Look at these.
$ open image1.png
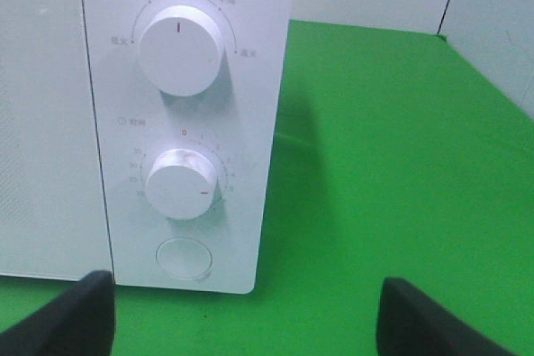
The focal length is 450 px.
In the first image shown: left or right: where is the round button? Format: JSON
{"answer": "left"}
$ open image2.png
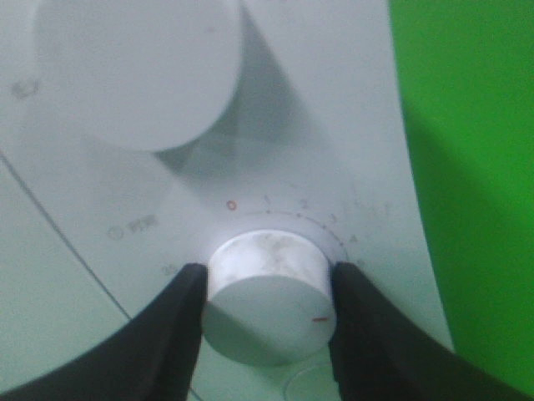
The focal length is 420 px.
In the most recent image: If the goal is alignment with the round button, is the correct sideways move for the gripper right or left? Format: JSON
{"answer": "left"}
